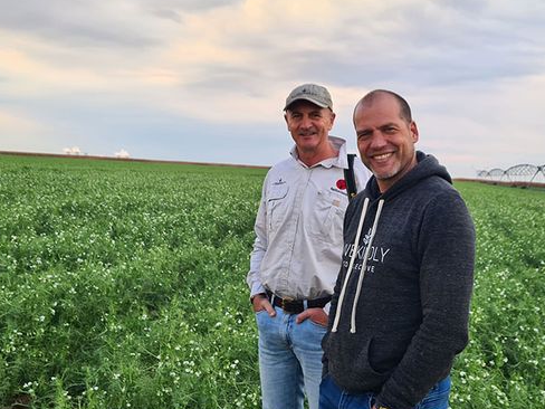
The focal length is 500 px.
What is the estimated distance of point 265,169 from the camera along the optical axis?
70.4 meters

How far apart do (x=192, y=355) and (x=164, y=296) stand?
3.33 metres

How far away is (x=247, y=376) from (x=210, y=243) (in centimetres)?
731

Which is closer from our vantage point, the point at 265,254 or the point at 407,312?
the point at 407,312

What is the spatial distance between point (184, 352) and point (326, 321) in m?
3.13

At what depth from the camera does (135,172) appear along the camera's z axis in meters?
37.1

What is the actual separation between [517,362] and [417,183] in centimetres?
542

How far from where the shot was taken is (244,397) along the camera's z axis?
5.04 meters

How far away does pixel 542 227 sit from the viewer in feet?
57.2

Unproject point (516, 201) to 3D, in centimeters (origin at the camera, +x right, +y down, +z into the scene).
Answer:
(1629, -16, 3194)

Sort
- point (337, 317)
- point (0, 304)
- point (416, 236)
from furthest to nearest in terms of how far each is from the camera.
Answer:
point (0, 304)
point (337, 317)
point (416, 236)

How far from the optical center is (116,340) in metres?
7.17

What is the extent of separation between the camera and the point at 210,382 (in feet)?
17.1

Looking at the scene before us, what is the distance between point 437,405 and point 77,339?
612cm

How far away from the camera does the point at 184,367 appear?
18.5ft

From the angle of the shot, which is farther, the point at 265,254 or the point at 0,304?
the point at 0,304

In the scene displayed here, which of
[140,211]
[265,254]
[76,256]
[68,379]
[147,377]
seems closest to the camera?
[265,254]

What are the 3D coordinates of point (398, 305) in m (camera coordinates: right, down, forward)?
(0.59, 0.47, 2.31)

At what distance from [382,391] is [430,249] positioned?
0.67 metres

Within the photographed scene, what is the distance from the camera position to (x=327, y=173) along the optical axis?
353cm

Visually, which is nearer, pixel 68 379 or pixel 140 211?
pixel 68 379

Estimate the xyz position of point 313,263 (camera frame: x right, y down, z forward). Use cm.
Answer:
(29, 40, 344)

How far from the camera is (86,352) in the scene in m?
6.92
